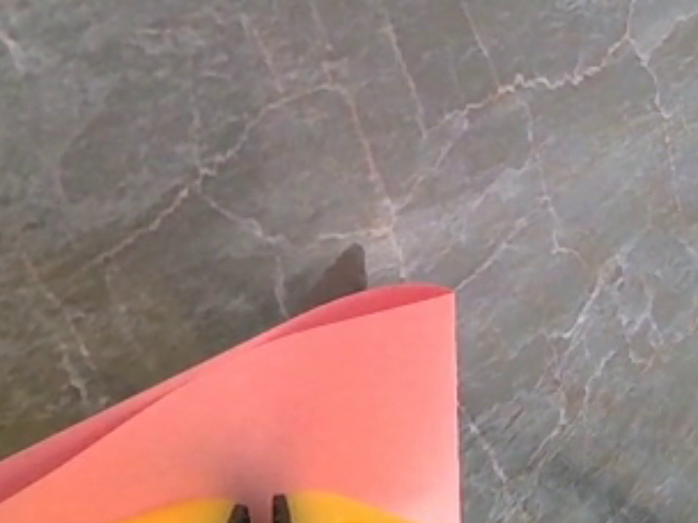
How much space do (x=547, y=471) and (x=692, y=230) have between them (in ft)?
0.13

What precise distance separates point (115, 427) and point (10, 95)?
0.03 m

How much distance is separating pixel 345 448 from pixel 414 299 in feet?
0.06

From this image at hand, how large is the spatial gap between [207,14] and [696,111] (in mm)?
80

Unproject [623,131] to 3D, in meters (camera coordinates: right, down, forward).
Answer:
(0.034, -0.016, 0.116)

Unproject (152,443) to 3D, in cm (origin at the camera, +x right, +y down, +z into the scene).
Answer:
(-1.8, 1.6, 8.1)

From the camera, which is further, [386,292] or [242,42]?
[386,292]

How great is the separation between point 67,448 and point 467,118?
0.171 feet

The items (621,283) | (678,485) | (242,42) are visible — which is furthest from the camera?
(678,485)

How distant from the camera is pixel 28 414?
7.3cm

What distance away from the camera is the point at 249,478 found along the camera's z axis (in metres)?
0.09

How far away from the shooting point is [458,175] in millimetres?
99

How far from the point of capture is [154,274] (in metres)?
0.08

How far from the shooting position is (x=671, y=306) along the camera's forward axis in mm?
140

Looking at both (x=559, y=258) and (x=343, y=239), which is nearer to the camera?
(x=343, y=239)

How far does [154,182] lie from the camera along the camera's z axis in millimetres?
74

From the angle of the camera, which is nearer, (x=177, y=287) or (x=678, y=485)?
(x=177, y=287)

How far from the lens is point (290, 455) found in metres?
0.09

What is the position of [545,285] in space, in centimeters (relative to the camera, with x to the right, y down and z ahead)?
(2.4, 0.3, 11.7)

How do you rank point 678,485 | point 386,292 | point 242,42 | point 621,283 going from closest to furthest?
point 242,42
point 386,292
point 621,283
point 678,485

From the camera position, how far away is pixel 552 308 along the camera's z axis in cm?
11.9

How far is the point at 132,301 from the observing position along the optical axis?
0.250ft
